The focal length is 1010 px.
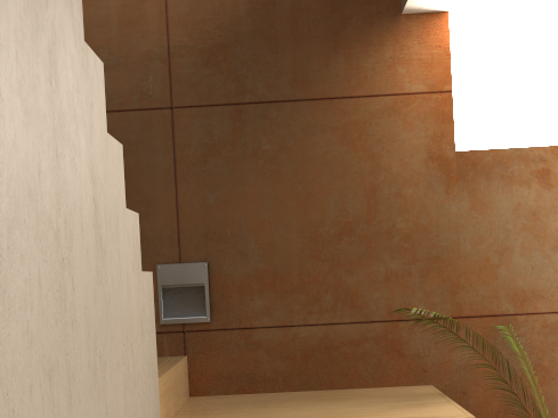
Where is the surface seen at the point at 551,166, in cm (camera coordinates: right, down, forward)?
(116, -18, 439)

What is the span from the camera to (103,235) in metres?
2.49

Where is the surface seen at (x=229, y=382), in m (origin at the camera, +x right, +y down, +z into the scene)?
(-0.21, 0.75, 4.33)

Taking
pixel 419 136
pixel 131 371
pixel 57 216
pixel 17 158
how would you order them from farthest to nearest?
pixel 419 136 → pixel 131 371 → pixel 57 216 → pixel 17 158

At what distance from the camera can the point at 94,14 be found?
444 centimetres

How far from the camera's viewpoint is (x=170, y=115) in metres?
4.41

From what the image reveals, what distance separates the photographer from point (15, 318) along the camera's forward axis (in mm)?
1626

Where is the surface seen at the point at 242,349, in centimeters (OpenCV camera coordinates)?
(-16, 61, 435)

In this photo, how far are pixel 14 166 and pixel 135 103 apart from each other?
109 inches

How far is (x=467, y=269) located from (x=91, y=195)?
2.37 metres

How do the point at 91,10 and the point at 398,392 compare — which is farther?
the point at 91,10

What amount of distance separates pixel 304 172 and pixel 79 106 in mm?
2175

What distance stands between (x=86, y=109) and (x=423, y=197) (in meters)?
2.28

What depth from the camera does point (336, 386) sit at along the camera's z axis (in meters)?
4.33

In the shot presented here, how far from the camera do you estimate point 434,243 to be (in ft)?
14.3

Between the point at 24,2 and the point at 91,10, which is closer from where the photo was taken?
the point at 24,2

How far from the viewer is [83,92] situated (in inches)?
92.8

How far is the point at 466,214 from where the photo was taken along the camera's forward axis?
14.4ft

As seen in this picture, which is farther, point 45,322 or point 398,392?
point 398,392

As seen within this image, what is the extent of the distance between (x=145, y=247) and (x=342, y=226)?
2.82 feet

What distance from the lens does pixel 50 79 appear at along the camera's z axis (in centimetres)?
202

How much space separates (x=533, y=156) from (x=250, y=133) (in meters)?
1.21

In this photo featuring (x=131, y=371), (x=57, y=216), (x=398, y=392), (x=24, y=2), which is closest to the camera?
(x=24, y=2)
